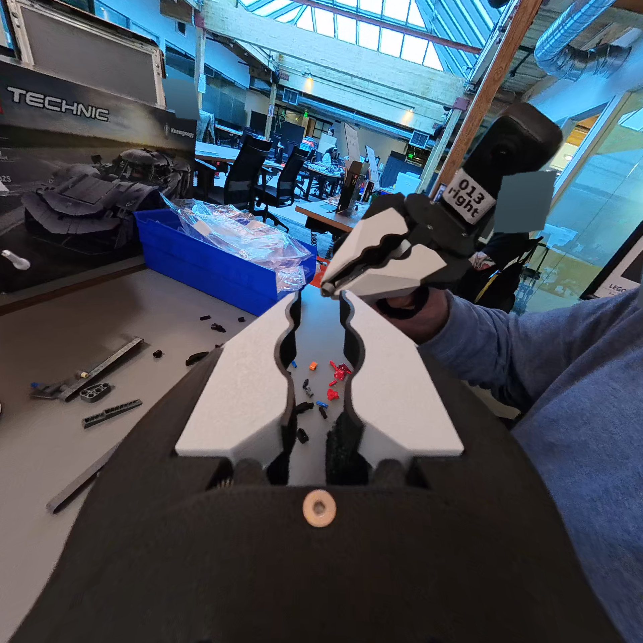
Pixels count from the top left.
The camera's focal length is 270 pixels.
The picture puts the spot at (559,255) at a depth of 3.259 metres.
The distance from the camera to the spot at (34,162) is 0.340 metres.
The depth of the spot at (283,187) is 3.136 metres.
In camera coordinates, the spot at (327,344) has a depth of 0.486 metres.
The distance from the camera to the spot at (186,240) exceeds that to the spot at (516,121) by 0.283 metres.
Relative to the camera, the spot at (337,468) sits at a depth of 0.285 metres.
The estimated distance from the spot at (34,162) to the spot at (327,344) is 0.466 metres.
The Euclidean distance from the spot at (283,187) to the spot at (337,468) measures 3.360 metres.
